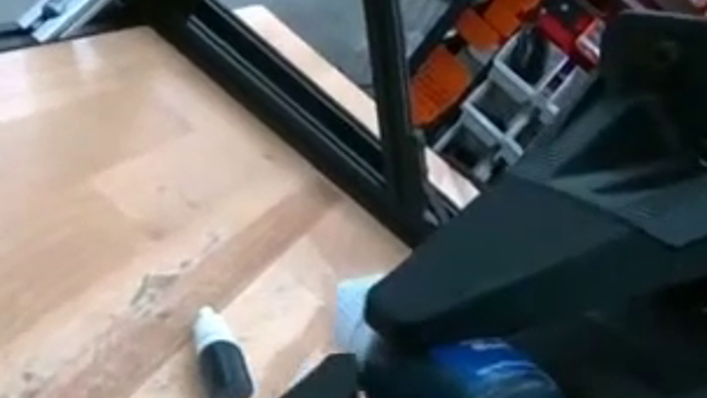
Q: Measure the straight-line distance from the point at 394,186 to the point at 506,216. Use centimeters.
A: 40.7
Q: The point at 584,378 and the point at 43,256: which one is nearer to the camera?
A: point at 584,378
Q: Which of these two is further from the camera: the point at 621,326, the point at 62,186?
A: point at 62,186
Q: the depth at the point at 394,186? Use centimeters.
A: 51.1
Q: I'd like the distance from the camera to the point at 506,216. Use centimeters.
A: 10.4
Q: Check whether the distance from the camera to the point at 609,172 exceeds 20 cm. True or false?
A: false
